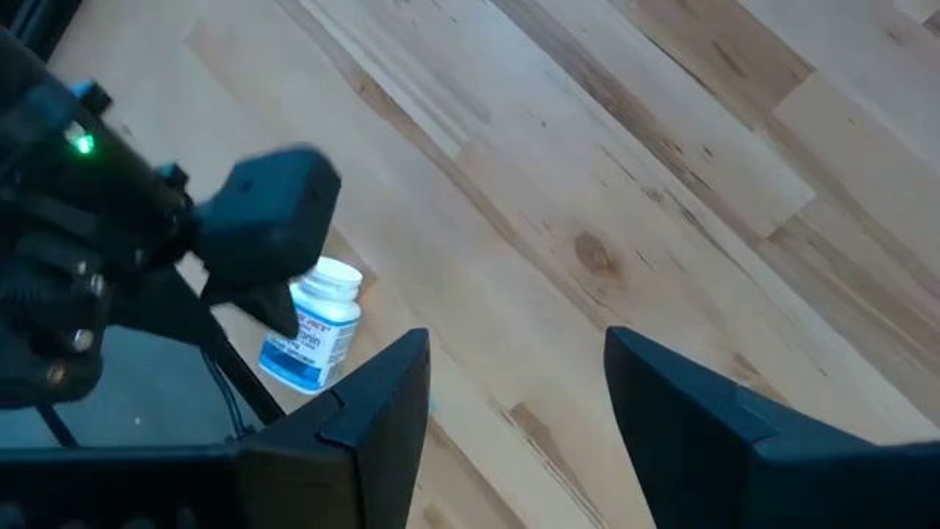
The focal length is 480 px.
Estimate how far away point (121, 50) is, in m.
0.385
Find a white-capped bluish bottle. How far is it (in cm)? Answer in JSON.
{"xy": [301, 360], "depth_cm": 31.0}
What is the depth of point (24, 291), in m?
0.132
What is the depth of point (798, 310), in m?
0.261
